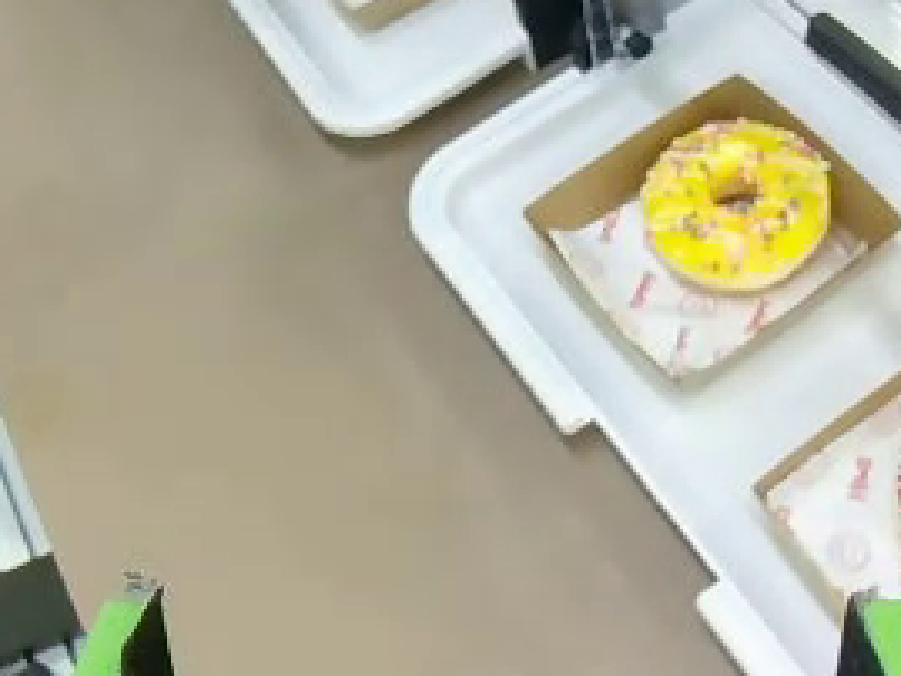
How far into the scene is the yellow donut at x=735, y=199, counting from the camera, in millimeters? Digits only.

589

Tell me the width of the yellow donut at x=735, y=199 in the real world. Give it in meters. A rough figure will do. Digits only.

0.09

